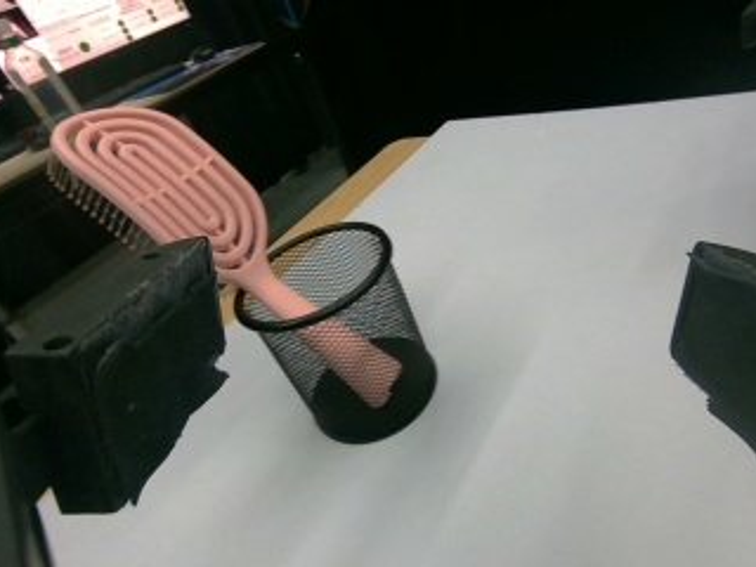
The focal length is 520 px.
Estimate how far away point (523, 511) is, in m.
0.237
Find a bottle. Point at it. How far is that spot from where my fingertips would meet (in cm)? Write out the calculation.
Where the fingertips would meet: pixel (456, 292), depth ≈ 11.2 cm
Bottle: pixel (36, 81), depth ≈ 109.6 cm
Ahead = object depth − fingertip depth = 109.6 − 11.2 = 98.4 cm
Right of the fingertips ≈ -81.6 cm
Down from the fingertips ≈ -43.8 cm
Distance = √(ahead² + right² + down²) = √(98.4² + (-81.6)² + (-43.8)²) = 135.1 cm
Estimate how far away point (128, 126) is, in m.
0.276
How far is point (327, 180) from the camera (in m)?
2.426
